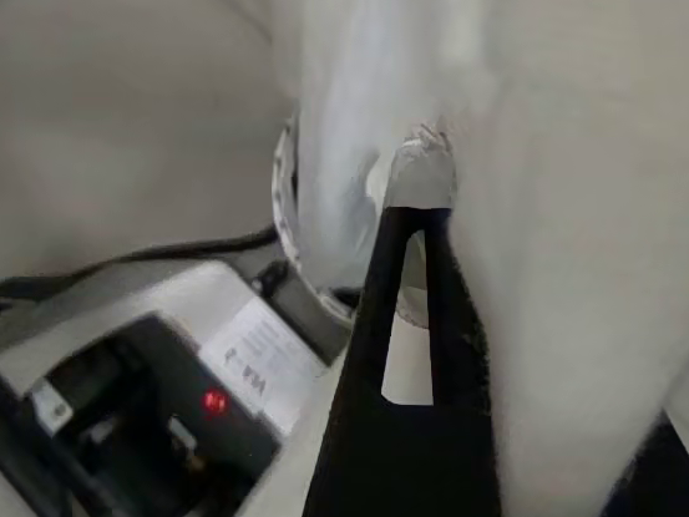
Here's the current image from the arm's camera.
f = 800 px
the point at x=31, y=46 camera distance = 1.3 m
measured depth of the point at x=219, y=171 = 1.2 m
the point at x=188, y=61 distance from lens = 1.3 m
